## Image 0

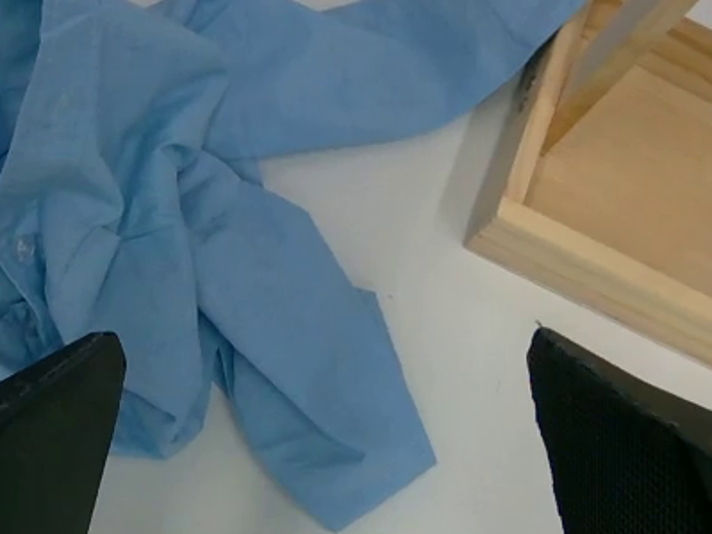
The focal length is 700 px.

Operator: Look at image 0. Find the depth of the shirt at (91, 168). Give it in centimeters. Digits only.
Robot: 30.6
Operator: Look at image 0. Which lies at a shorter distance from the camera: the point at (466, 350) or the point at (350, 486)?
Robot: point at (350, 486)
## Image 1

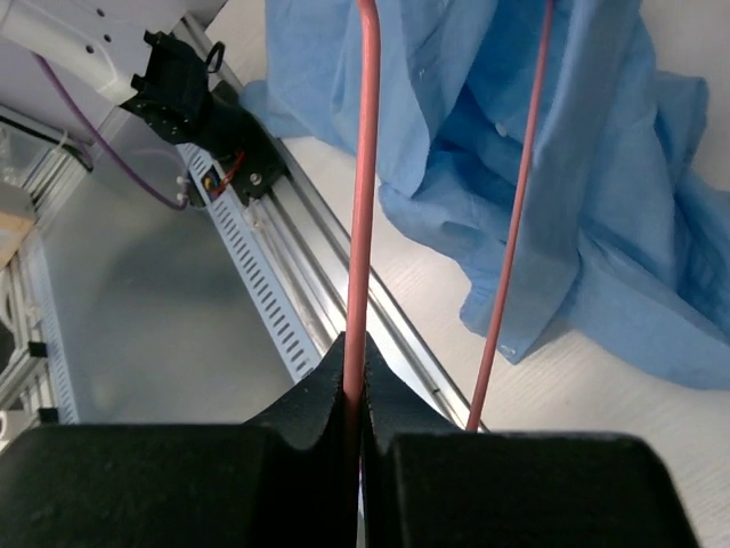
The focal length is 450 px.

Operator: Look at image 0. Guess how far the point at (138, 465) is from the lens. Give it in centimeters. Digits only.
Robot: 36.5
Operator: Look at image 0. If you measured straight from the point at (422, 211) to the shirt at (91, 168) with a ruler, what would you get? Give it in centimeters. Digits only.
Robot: 22.9
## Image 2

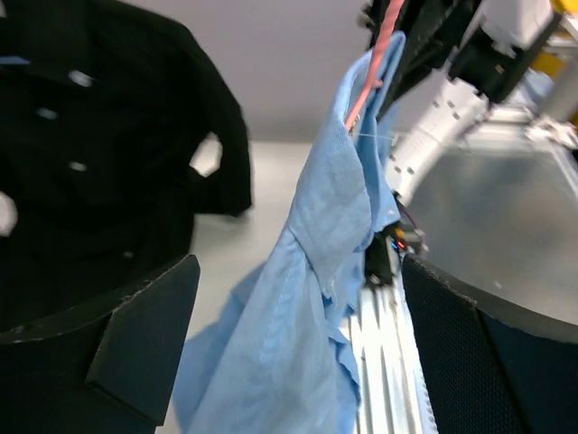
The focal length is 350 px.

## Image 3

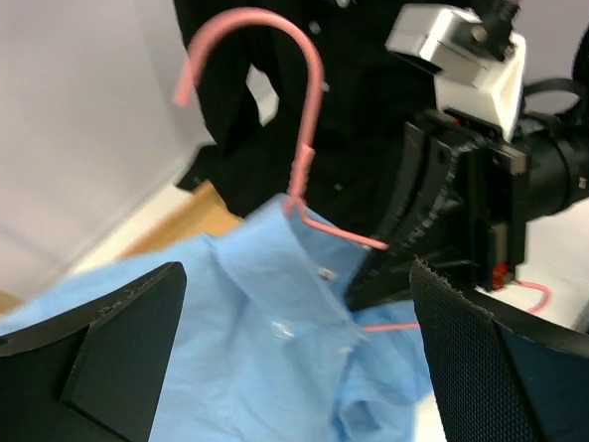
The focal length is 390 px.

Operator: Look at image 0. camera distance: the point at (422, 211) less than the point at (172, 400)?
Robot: nope
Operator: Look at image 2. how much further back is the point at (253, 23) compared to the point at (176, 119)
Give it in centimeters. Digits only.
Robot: 16.3
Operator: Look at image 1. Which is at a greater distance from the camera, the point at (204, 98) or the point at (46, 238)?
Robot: point at (46, 238)
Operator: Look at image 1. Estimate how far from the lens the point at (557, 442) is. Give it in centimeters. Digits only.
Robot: 3.4
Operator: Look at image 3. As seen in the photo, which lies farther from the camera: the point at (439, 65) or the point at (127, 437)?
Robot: point at (439, 65)
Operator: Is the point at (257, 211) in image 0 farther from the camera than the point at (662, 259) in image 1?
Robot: yep
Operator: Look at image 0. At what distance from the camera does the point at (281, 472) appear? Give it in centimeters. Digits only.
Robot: 36.5
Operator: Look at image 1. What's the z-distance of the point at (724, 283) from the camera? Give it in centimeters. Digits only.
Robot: 26.6
